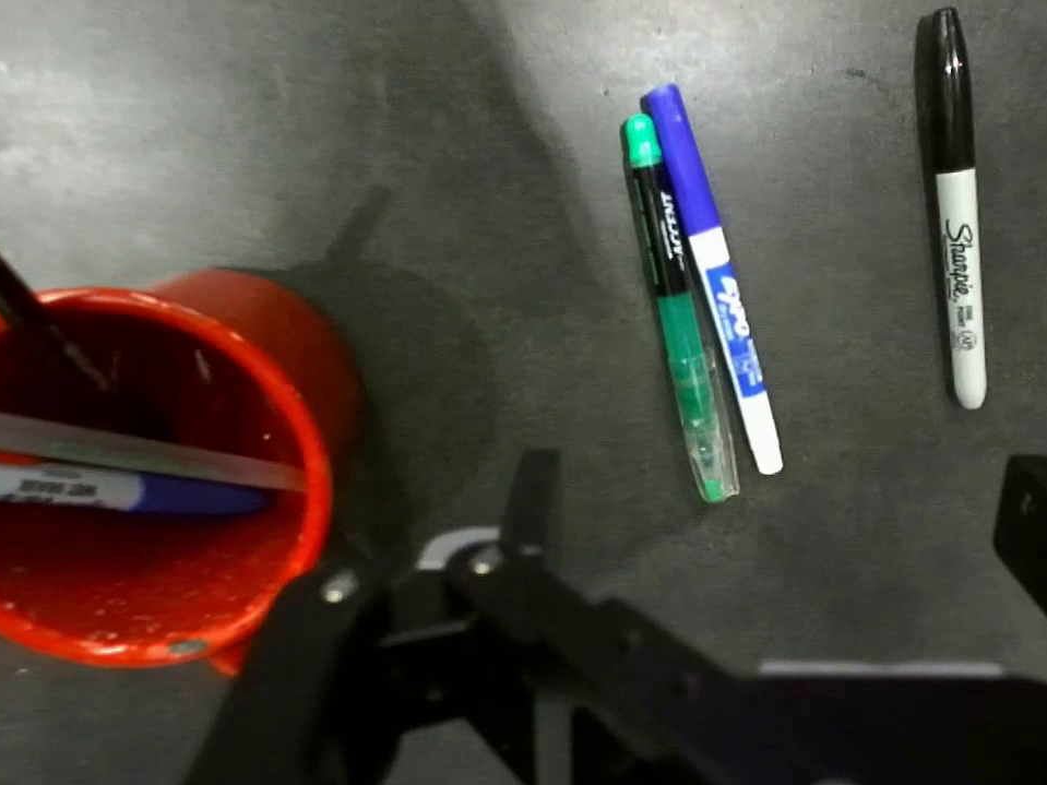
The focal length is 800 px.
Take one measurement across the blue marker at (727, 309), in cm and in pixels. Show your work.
True size ≈ 13.6 cm
Edges: (659, 88), (778, 471)
Size in pixels = √((778 − 659)² + (471 − 88)²) = 401 px
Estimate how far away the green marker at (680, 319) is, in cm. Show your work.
True size ≈ 13.2 cm
Edges: (635, 115), (721, 500)
Size in pixels = √((721 − 635)² + (500 − 115)²) = 394 px
Distance from the camera = focal length × true size / size in pixels = 800 × 13.2 / 394 = 26.8 cm
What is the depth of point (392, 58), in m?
0.24
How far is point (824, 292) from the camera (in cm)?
27.9
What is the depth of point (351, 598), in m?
0.10
